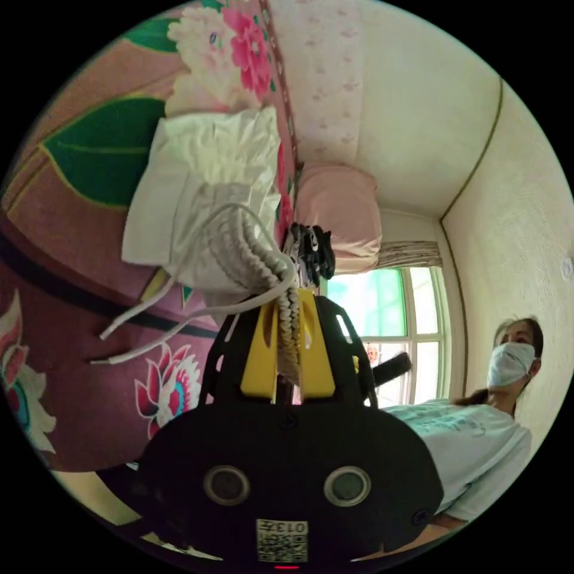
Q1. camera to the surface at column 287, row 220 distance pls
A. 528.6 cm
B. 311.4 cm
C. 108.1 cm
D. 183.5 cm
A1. C

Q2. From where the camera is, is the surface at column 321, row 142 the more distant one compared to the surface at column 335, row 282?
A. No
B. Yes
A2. A

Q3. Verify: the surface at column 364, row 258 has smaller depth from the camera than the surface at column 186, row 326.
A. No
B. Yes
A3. A

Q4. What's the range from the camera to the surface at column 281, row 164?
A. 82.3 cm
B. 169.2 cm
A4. A

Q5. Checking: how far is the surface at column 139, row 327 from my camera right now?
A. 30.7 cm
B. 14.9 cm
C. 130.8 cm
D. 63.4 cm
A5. B

